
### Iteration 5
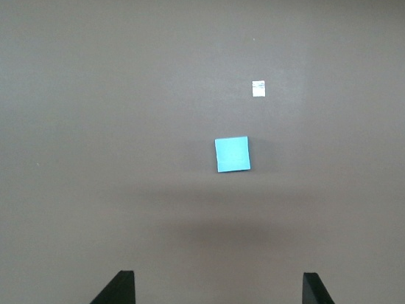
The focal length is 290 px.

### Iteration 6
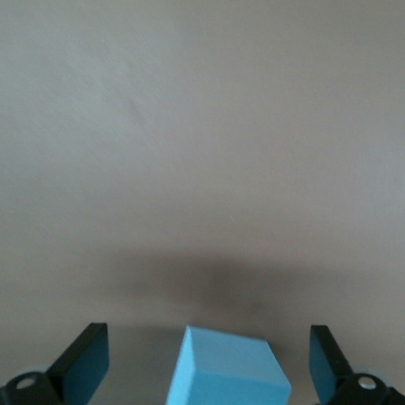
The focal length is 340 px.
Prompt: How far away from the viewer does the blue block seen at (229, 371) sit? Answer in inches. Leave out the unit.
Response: 7.2

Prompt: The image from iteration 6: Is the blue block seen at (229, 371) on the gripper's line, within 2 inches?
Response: Yes

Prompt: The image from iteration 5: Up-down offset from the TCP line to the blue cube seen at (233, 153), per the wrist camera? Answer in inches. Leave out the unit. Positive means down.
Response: -2.4

